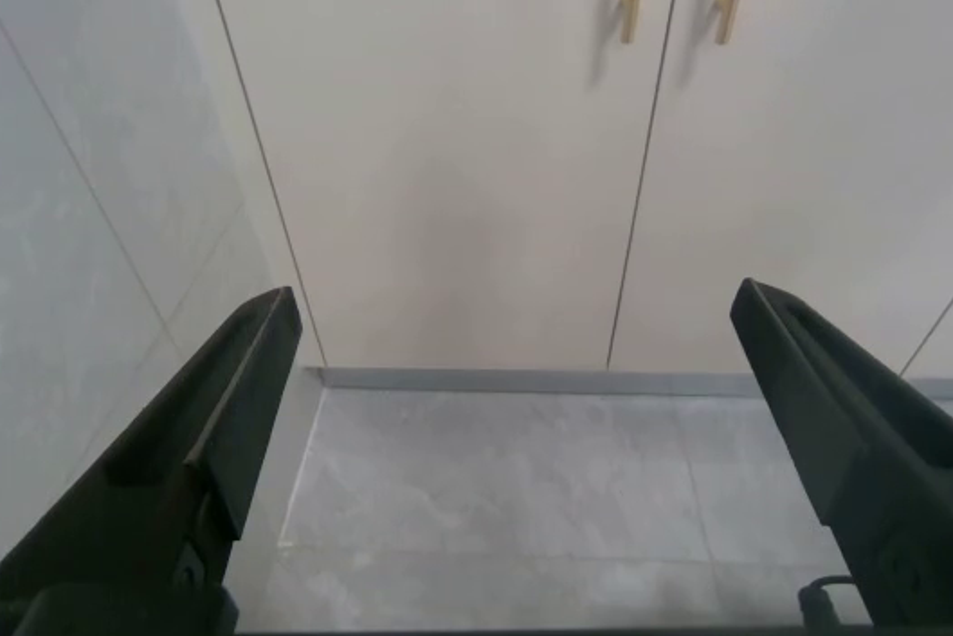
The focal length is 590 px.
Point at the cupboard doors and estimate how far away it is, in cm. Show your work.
Location: (624, 161)
Edge pixels: (272, 183), (638, 183)
Span in pixels = 638 - 272 = 366 px
Actual span ≈ 36.7 cm
Distance from the camera = focal length * actual span / span in pixels = 590 * 36.7 / 366 = 59.2 cm
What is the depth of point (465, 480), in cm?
76.6
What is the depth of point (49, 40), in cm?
38.4
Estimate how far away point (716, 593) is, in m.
0.669
